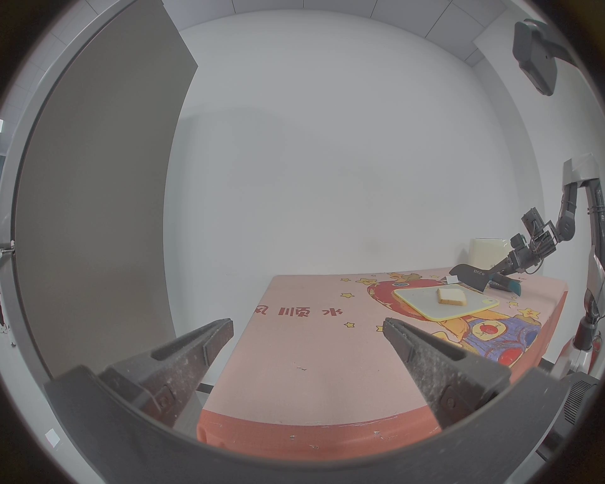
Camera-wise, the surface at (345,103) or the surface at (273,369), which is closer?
The surface at (273,369).
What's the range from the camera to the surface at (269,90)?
64 cm.
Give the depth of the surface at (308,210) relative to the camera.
67 cm.
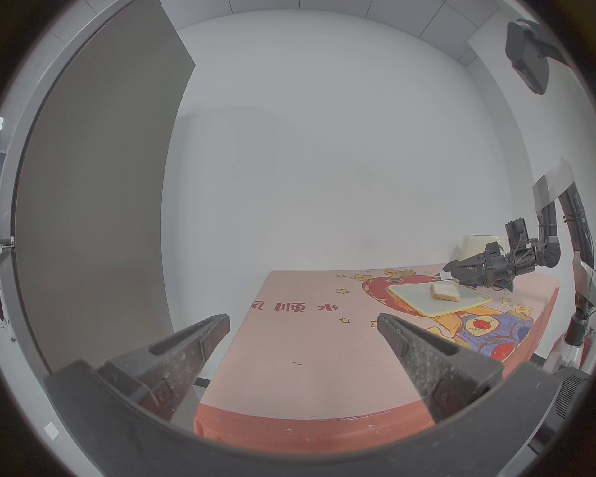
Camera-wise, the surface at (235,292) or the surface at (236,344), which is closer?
The surface at (236,344).
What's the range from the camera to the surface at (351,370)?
16 cm.
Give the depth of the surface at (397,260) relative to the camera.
69 cm.
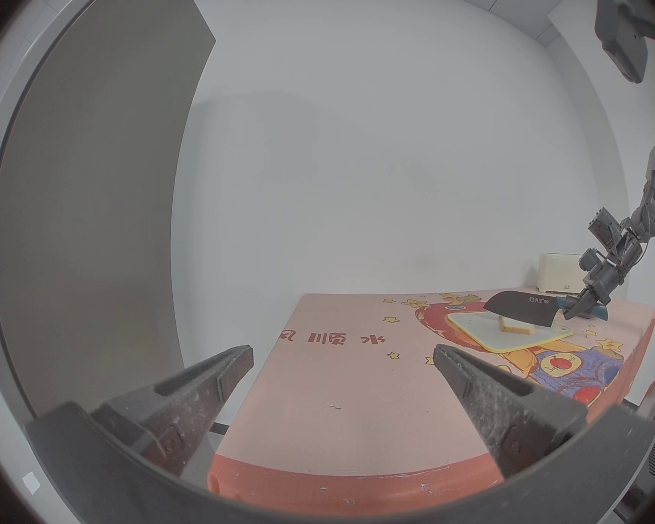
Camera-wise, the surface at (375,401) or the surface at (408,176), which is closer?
The surface at (375,401).
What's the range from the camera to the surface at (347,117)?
63 cm.
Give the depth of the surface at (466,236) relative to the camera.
66 cm.
